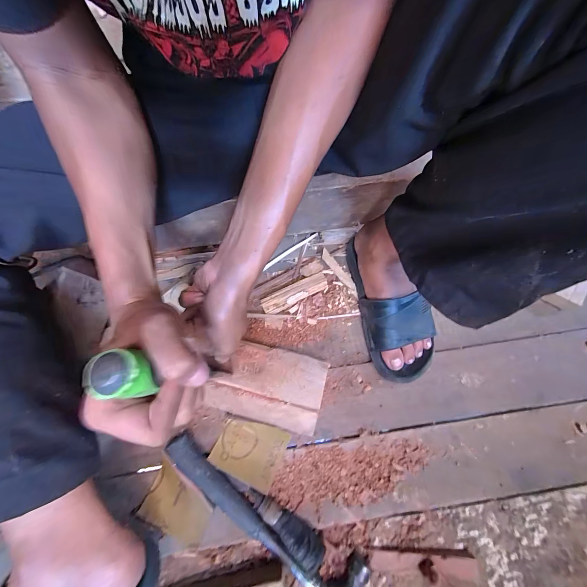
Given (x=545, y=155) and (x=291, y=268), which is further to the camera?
(x=291, y=268)

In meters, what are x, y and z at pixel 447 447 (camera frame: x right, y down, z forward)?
(0.235, 0.236, 0.397)

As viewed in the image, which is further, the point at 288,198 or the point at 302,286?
the point at 302,286

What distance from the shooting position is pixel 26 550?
10.55 inches

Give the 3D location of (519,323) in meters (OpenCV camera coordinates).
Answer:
(0.384, 0.052, 0.443)

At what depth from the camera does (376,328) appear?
1.392 feet

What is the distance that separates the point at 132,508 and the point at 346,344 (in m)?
0.403

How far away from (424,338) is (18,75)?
1.311 m

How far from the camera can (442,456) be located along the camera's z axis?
39.2cm

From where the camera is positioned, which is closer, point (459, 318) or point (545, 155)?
point (545, 155)

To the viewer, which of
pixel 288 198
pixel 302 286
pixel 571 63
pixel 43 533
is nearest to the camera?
pixel 571 63

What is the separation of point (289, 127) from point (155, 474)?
0.492m

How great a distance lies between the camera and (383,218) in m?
0.368

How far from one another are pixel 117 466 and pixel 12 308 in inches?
10.74

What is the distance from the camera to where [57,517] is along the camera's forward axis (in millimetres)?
280

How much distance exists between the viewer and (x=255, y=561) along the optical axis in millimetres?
356

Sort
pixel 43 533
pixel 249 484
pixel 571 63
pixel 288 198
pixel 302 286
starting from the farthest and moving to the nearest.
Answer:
pixel 302 286
pixel 249 484
pixel 43 533
pixel 288 198
pixel 571 63

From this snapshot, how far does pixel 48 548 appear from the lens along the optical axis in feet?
0.899

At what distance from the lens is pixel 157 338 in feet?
0.573

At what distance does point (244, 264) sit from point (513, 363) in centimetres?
46.8

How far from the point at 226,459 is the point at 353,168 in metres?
0.432

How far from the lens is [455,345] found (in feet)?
1.472

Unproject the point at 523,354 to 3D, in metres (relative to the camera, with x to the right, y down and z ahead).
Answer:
(0.382, 0.101, 0.432)
